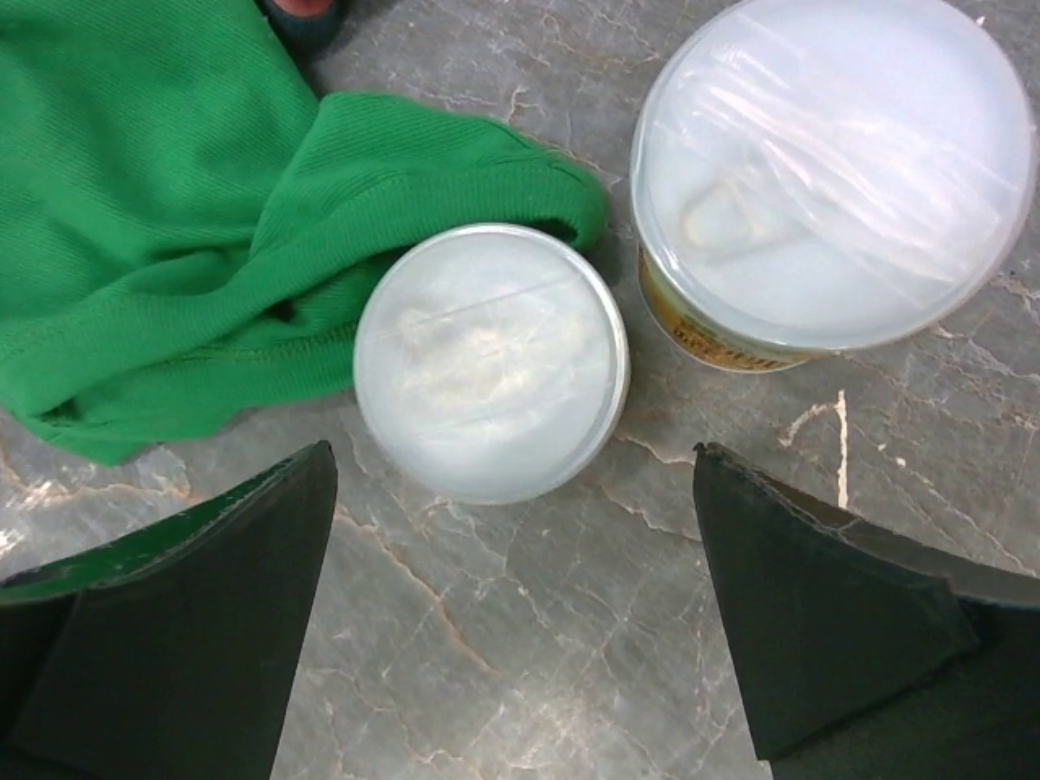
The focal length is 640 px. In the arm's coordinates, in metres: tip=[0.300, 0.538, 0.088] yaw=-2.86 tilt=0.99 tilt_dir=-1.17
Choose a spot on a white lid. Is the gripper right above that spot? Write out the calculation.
White lid: at (493, 350)
Spot straight below the gripper: (512, 463)
Gap right in the image ≈ -0.005 m
Gap up in the image ≈ 0.026 m
Image right, in the arm's axes = (cos(yaw), sin(yaw)) = (cos(-2.86), sin(-2.86)) = (-0.961, -0.278)
Image up, in the arm's axes = (-sin(yaw), cos(yaw)) = (0.278, -0.961)
Move = gap right * image right + gap up * image up = -0.005 * (-0.961, -0.278) + 0.026 * (0.278, -0.961) = (0.012, -0.024) m
Target = tip + move = (0.300, 0.538) + (0.012, -0.024) = (0.312, 0.514) m
Distance to move = sqrt(0.012^2 + (-0.024)^2) = 0.027 m
Lined up (within 0.02 m)? 0.027 >= 0.02, so no
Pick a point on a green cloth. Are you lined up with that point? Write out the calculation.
Green cloth: at (186, 194)
Spot straight below the gripper: (512, 463)
Gap right in the image ≈ -0.117 m
Gap up in the image ≈ 0.088 m
Image right, in the arm's axes = (cos(yaw), sin(yaw)) = (cos(-2.86), sin(-2.86)) = (-0.961, -0.278)
Image up, in the arm's axes = (-sin(yaw), cos(yaw)) = (0.278, -0.961)
Move = gap right * image right + gap up * image up = -0.117 * (-0.961, -0.278) + 0.088 * (0.278, -0.961) = (0.137, -0.052) m
Target = tip + move = (0.300, 0.538) + (0.137, -0.052) = (0.437, 0.486) m
Distance to move = sqrt(0.137^2 + (-0.052)^2) = 0.147 m
Lined up (within 0.02 m)? 0.147 >= 0.02, so no
